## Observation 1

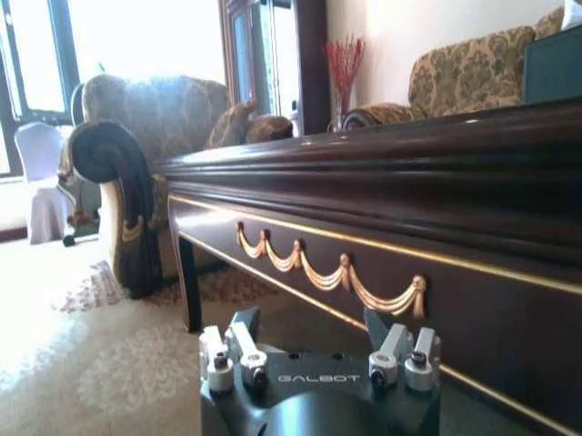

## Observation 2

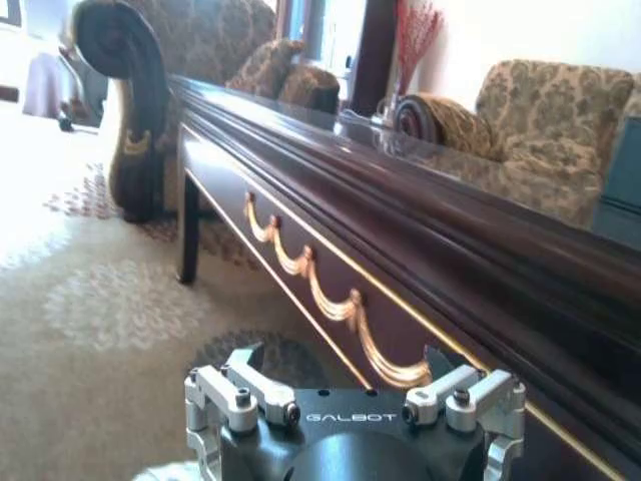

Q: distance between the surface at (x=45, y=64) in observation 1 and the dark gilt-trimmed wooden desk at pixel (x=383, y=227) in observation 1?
~423.7 centimeters
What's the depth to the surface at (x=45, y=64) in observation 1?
~321.4 centimeters
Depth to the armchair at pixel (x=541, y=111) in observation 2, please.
~182.2 centimeters
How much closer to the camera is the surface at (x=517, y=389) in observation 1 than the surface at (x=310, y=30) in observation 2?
346.0 centimeters
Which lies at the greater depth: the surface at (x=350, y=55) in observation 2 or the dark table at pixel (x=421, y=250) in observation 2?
The surface at (x=350, y=55) in observation 2
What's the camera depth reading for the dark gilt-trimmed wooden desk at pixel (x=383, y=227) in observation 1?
~35.4 centimeters
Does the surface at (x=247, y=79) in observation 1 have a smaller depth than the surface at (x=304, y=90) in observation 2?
No
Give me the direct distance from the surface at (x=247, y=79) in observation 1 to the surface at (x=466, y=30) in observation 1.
~270.3 centimeters
